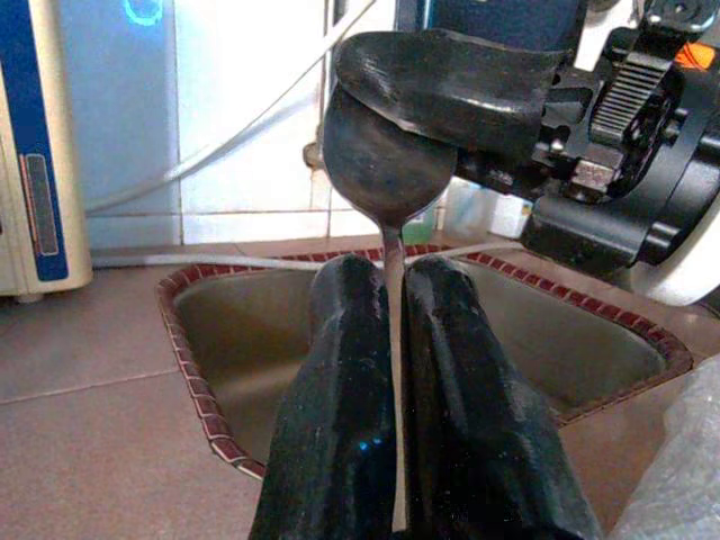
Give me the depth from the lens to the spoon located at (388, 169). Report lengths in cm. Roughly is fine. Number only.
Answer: 14
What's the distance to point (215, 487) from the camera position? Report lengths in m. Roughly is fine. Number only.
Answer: 0.20
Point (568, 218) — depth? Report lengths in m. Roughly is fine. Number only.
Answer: 0.12
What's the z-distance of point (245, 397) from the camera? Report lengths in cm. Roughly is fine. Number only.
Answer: 48
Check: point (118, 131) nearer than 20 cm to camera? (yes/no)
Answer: no
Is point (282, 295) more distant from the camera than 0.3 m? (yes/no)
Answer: yes
